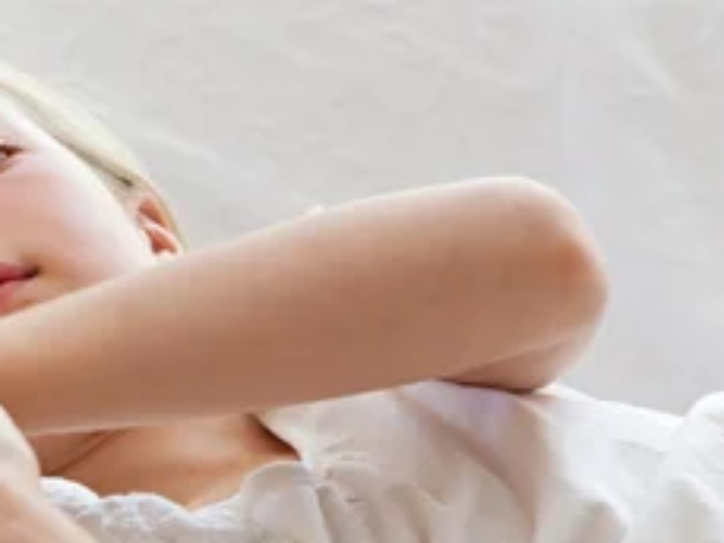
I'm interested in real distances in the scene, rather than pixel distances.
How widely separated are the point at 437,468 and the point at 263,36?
568mm

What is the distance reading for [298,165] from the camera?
1.58 m

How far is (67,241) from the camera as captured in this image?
1130mm

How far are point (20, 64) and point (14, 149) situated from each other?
1.40 ft

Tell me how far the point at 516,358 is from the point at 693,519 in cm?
11

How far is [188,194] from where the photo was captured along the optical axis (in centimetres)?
156

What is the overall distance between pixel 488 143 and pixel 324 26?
0.13 meters

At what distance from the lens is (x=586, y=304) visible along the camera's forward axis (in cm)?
103

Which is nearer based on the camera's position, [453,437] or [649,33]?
[453,437]

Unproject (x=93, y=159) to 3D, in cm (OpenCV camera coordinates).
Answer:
(-14, -6, 129)

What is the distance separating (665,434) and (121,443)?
0.83ft

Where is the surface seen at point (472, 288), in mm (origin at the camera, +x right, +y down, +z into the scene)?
(44, 7, 993)

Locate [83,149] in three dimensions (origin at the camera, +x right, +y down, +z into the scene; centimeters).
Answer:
(-15, -6, 129)

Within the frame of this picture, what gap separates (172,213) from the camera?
1.45m

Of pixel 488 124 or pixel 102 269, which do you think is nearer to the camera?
pixel 102 269

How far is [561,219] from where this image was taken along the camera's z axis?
101 cm

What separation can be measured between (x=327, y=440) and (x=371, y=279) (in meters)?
0.15

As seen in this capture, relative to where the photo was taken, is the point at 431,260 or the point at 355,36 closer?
the point at 431,260

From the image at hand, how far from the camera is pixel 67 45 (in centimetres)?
160

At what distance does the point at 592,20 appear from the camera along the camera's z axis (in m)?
1.58

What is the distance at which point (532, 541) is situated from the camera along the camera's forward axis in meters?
1.04
